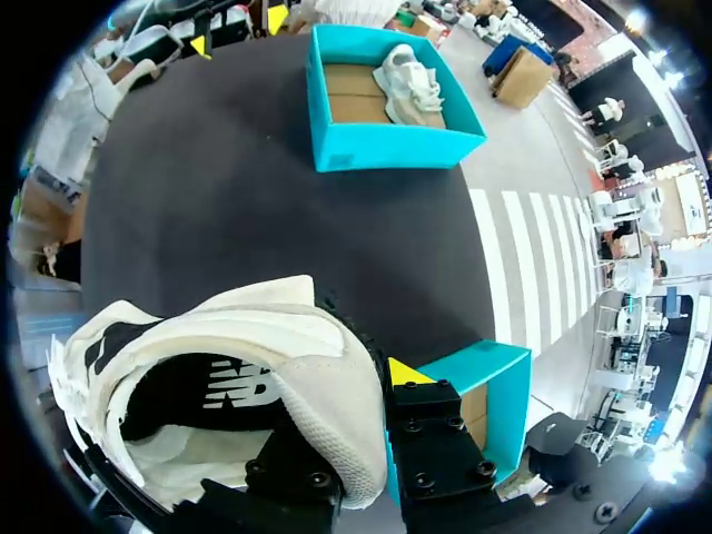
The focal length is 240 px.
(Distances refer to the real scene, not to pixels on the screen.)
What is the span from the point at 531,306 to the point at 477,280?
1.588 m

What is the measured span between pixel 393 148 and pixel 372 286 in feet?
0.802

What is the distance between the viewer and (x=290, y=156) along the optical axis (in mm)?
386

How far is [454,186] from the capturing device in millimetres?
482

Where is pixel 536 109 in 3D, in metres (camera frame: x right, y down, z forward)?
(2.349, -2.337, 2.073)

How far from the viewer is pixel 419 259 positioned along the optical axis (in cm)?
44.2

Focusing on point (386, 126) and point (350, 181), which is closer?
point (386, 126)

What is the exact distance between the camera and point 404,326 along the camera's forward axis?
1.388 ft

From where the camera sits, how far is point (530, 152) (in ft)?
5.937

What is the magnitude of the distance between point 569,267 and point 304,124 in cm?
270.6

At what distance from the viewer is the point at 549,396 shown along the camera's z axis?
171.4 cm

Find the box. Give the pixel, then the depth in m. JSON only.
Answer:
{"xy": [391, 145], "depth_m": 0.347}

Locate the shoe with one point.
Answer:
(224,368)

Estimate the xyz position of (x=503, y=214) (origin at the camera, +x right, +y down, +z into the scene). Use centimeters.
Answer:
(101.7, -46.1, 156.6)

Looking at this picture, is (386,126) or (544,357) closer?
(386,126)

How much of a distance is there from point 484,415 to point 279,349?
607 mm

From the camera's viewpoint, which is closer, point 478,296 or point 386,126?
point 386,126

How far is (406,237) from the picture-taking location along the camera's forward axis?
1.434 ft

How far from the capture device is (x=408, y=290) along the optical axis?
430mm
